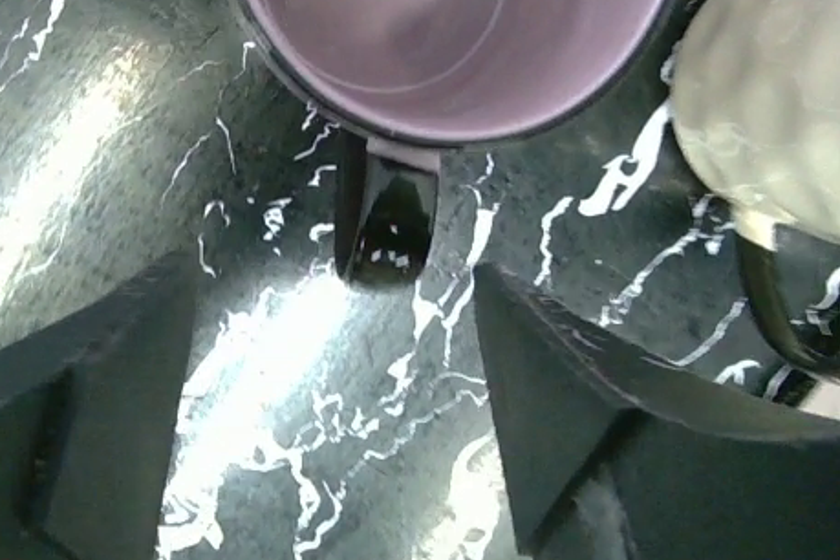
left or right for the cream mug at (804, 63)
Right for the cream mug.

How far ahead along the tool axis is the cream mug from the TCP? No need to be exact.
That'd be 5 cm.

